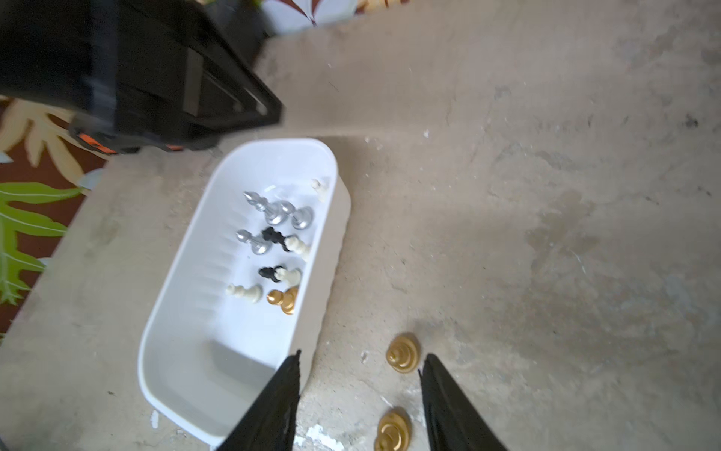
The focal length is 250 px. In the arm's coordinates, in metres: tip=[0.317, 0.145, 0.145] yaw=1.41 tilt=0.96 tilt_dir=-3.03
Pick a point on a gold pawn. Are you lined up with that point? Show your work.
Gold pawn: at (404, 350)
Spot straight below the gripper: (418, 362)
Gap right in the picture ~ -0.008 m
Gap up in the picture ~ 0.008 m
Picture right, in the arm's axes = (cos(yaw), sin(yaw)) = (cos(1.41), sin(1.41)) = (0.160, 0.987)
Picture up, in the arm's axes = (-sin(yaw), cos(yaw)) = (-0.987, 0.160)
Move = gap right * picture right + gap up * picture up = -0.008 * (0.160, 0.987) + 0.008 * (-0.987, 0.160) = (-0.009, -0.007) m
Goal = tip + move = (0.317, 0.145) + (-0.009, -0.007) = (0.308, 0.138) m
Length of the move = sqrt((-0.009)**2 + (-0.007)**2) = 0.011 m
Lined up (within 0.02 m)? 0.011 < 0.02, so yes
